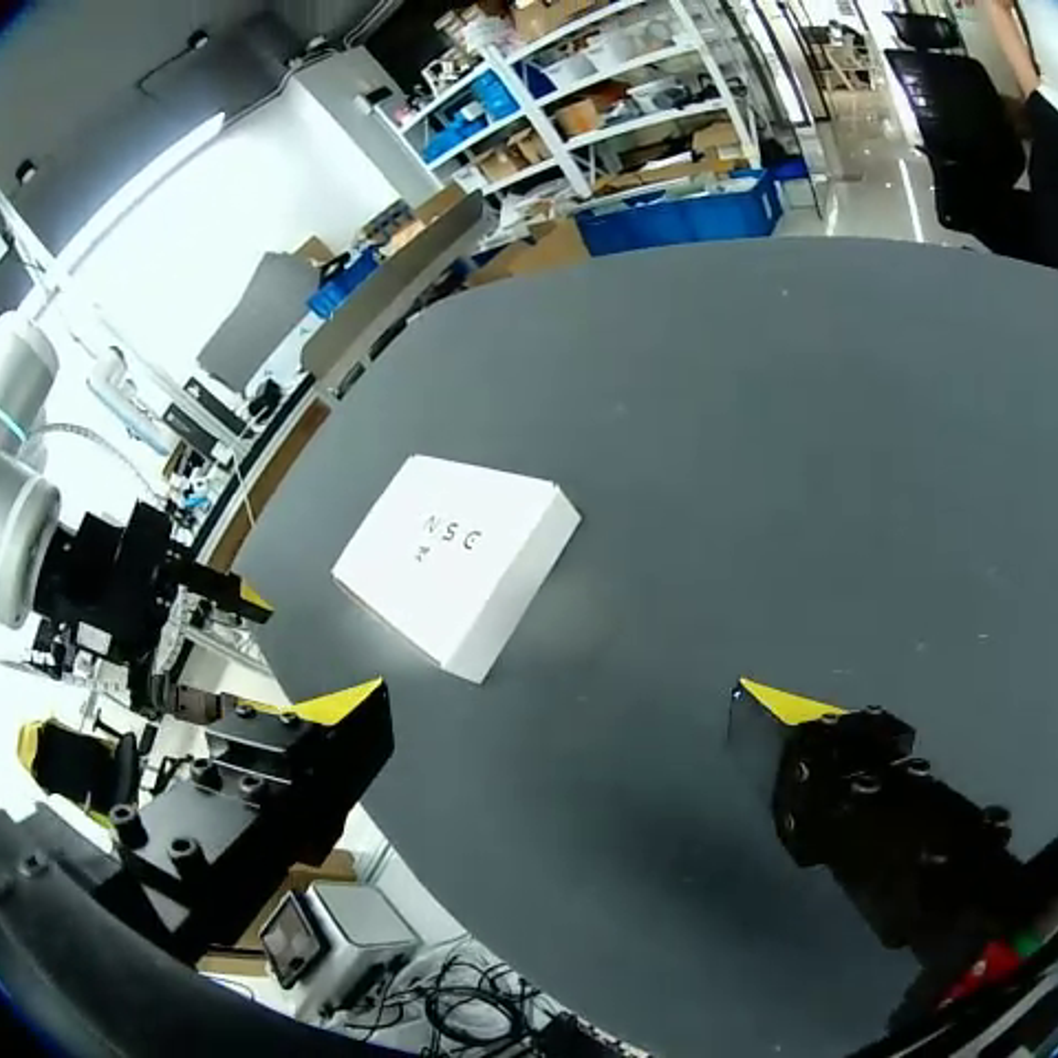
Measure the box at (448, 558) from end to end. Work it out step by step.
Real size ≈ 13.9 cm
Endpoints: (402, 634), (501, 472)
Apparent size = √((501 - 402)² + (634 - 472)²) = 190 px
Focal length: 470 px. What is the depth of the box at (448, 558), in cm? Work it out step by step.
Depth = focal length × real size / apparent size = 470 × 13.9 / 190 = 34.4 cm
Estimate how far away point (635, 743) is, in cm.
23.0
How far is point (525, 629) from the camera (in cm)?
30.9
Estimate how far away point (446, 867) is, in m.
0.231
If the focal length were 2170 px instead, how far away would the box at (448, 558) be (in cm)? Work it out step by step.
Depth = focal length × real size / apparent size = 2170 × 13.9 / 190 = 158.8 cm
